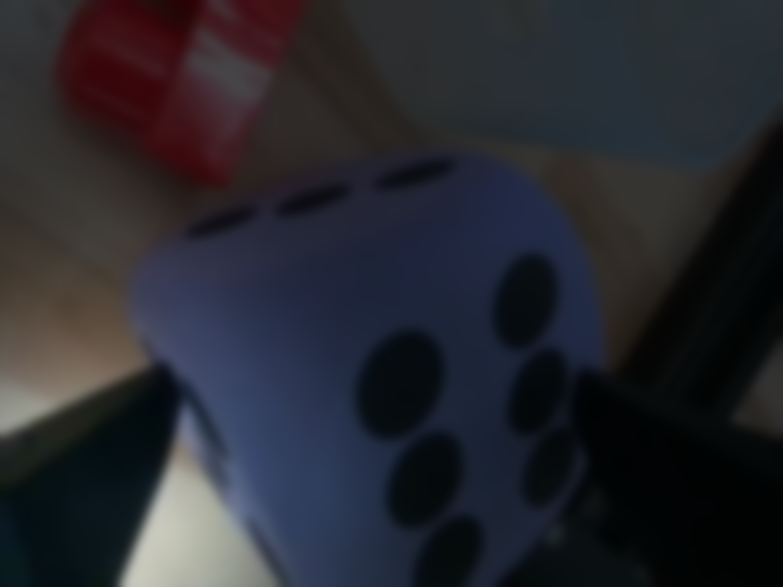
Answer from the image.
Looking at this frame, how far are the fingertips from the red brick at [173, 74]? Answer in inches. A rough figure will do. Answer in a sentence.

The gap from the gripper tips to the red brick at [173, 74] is around 3 inches.

